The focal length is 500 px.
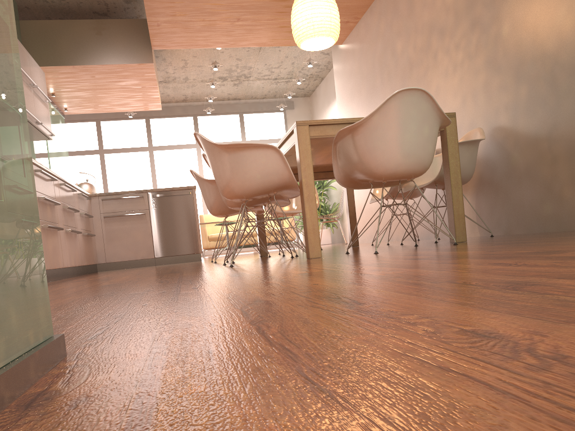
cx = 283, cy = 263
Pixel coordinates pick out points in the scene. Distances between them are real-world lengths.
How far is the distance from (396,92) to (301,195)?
2.55ft

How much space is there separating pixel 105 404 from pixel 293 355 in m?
0.17

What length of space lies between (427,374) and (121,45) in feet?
23.0

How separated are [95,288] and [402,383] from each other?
190cm

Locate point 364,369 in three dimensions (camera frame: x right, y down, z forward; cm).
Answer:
(6, 8, 39)

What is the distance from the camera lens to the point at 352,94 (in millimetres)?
6719

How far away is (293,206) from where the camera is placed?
5646 millimetres

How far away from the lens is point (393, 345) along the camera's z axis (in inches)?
18.2

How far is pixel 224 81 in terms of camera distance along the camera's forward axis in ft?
31.9

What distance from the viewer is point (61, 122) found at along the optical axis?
8.02 metres

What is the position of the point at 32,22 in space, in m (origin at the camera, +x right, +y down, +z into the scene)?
(-3.13, -3.00, 6.17)

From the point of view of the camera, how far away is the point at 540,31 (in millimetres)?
3260

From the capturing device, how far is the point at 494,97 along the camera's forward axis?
379 centimetres

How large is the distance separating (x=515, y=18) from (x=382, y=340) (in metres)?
3.81

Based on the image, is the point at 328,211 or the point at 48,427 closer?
the point at 48,427

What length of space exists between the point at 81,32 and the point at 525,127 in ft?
17.9

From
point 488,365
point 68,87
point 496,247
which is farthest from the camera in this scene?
point 68,87

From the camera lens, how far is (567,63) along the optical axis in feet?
10.1

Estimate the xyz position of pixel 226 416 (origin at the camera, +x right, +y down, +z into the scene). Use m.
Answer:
(-0.04, 0.10, 0.31)

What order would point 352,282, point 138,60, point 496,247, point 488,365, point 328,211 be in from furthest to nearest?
point 328,211 → point 138,60 → point 496,247 → point 352,282 → point 488,365

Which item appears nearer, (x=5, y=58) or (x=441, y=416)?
(x=441, y=416)

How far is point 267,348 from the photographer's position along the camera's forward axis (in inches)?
20.0
